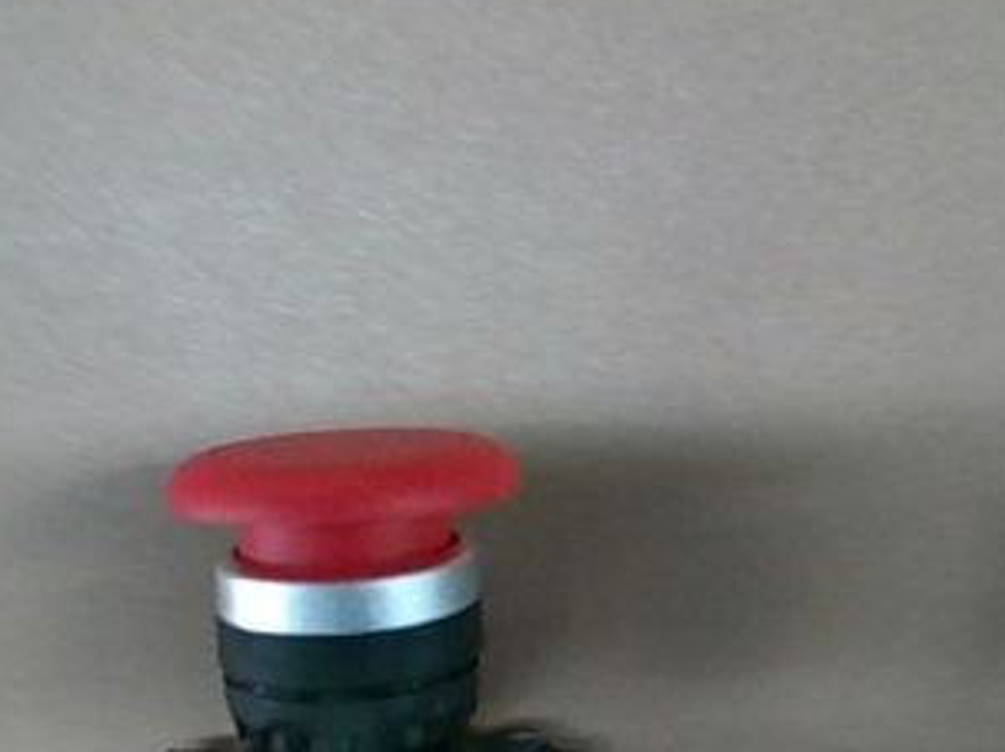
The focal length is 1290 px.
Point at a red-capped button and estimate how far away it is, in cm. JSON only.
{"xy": [331, 507], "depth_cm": 13.4}
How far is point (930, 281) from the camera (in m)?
0.162
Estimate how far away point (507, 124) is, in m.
0.163
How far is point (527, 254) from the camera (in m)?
0.163
